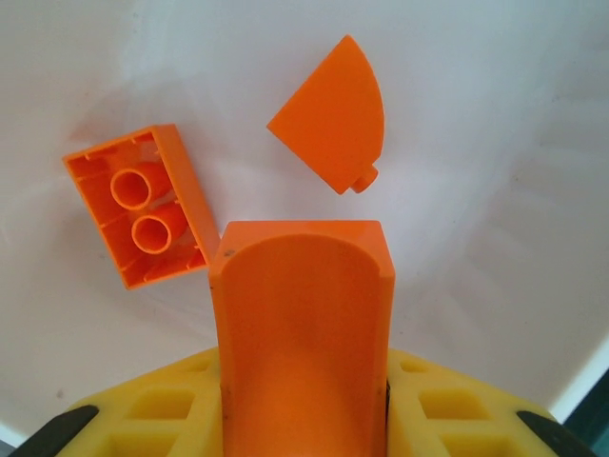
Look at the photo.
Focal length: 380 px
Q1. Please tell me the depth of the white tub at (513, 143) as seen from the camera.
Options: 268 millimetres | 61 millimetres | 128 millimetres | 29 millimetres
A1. 128 millimetres

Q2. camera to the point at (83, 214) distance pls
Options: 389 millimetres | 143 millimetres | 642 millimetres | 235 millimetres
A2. 143 millimetres

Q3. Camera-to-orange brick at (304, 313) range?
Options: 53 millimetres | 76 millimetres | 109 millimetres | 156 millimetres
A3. 76 millimetres

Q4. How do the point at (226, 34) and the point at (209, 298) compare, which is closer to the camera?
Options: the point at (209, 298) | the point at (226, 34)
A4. the point at (226, 34)

